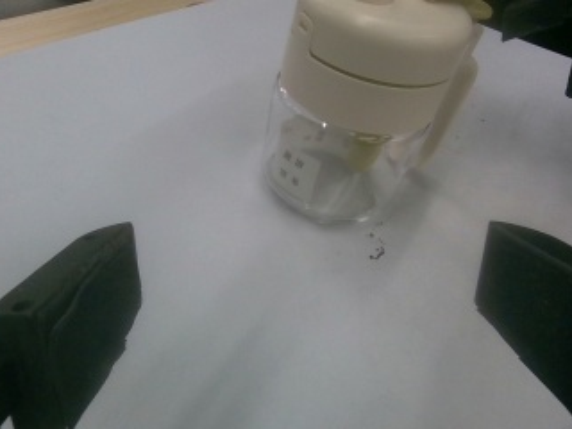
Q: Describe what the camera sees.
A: A clear container with a cream-coloured top and a handle stands on a pale, flat surface. Dark gripper fingers reach in from the left and right edges, and there are a few small dark marks on the surface near the container. A strip of light wood shows at the top left.
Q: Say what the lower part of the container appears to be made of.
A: It appears to be made of clear glass or transparent plastic.
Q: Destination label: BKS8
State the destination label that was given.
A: BKS8
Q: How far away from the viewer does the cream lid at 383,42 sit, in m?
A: 0.151
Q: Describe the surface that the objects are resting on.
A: It is a smooth, flat, pale grey or white surface with a few small dark marks.
